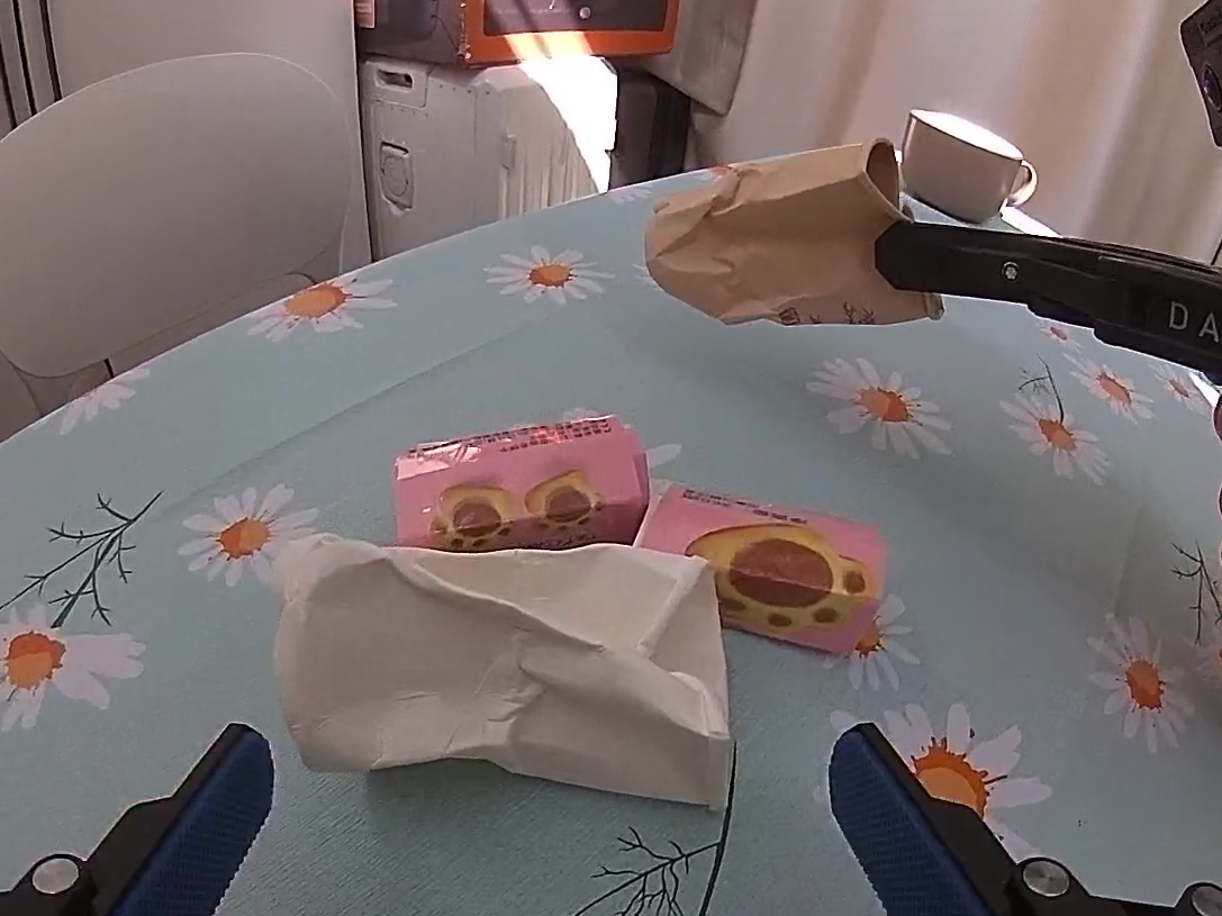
(1) width check, the white paper bag at (559, 665) vs 30 mm: is it wider
(1) No (2) Yes
Solution: (2)
(2) Okay, and how long is the white paper bag at (559, 665)?
(1) 42 mm (2) 87 mm (3) 179 mm
Solution: (2)
(3) i need the depth for the crushed brown paper bag at (777, 238)
(1) 179 mm (2) 110 mm
Solution: (1)
